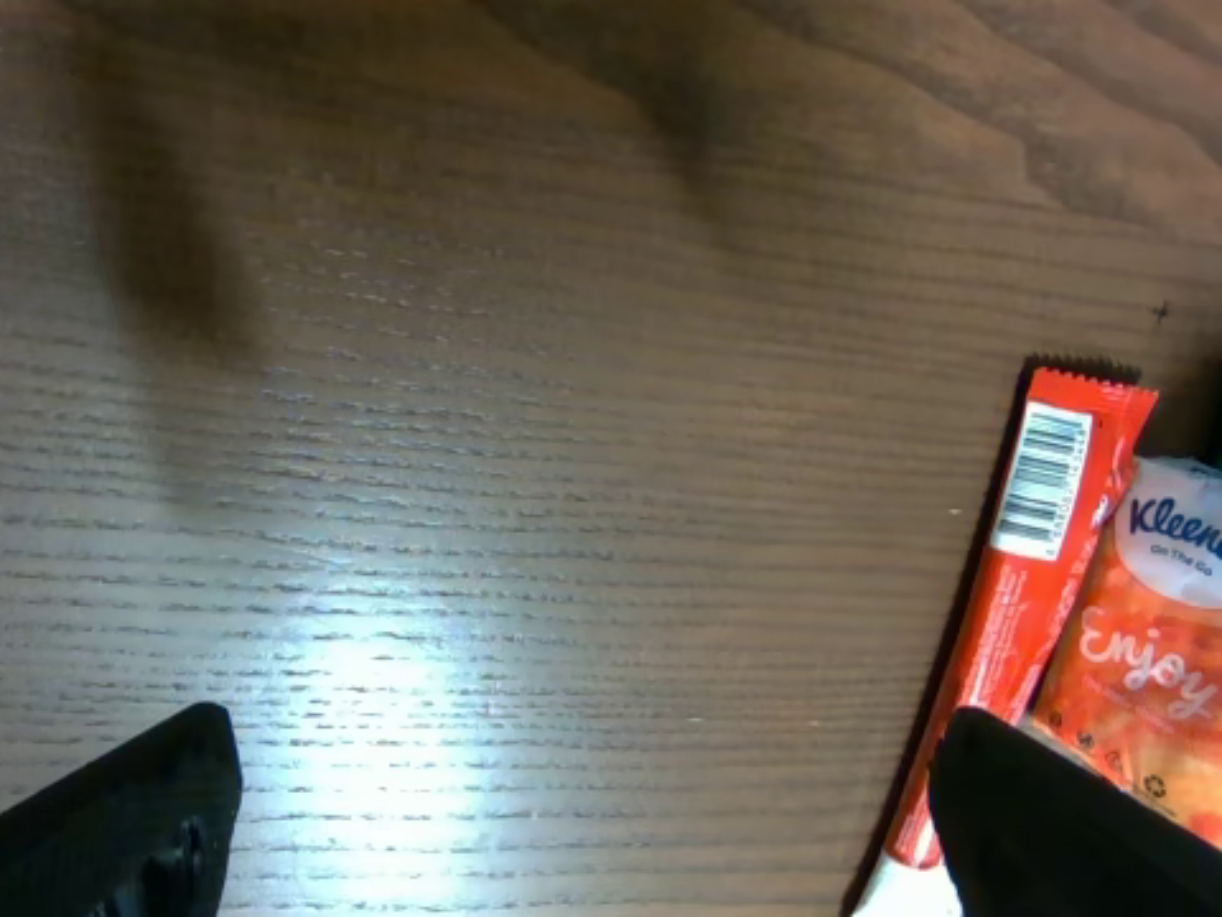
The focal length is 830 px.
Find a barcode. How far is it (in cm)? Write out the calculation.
Pixel: (1045, 472)
Endpoints: (1024, 554), (1061, 410)
Size in pixels = √((1061 - 1024)² + (554 - 410)²) = 149 px
Actual size ≈ 3.2 cm
Distance from the camera = focal length × actual size / size in pixels = 830 × 3.2 / 149 = 17.8 cm
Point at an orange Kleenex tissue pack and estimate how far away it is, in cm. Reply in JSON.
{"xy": [1210, 699], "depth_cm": 16.8}
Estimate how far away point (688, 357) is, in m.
0.157
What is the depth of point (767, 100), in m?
0.146
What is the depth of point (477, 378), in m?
0.147
